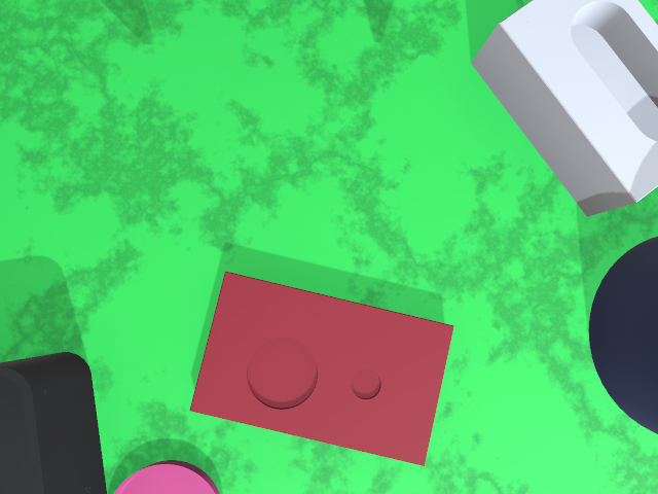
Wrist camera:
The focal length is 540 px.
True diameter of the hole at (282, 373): 0.034 meters
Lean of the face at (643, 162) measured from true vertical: 90 deg
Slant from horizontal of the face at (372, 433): 0 deg
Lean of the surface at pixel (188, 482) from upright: 90 deg
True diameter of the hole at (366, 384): 0.014 meters
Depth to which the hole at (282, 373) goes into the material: 0.004 meters
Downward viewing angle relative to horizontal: 84 deg
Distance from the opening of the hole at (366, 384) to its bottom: 0.003 meters
